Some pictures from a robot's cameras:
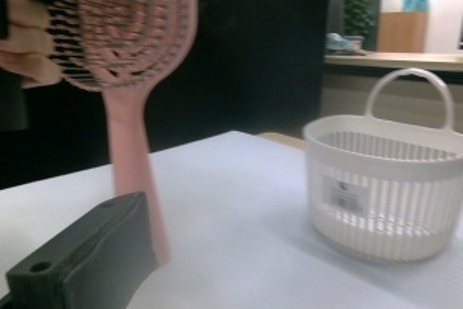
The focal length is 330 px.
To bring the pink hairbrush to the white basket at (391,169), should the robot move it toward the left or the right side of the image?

right

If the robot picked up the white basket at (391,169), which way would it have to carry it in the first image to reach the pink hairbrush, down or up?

up

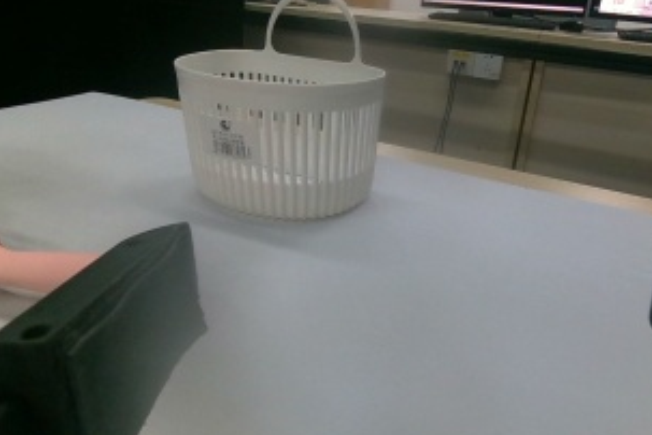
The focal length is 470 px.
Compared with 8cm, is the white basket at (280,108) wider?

yep

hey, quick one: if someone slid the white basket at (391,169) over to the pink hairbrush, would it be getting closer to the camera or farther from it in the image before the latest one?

closer

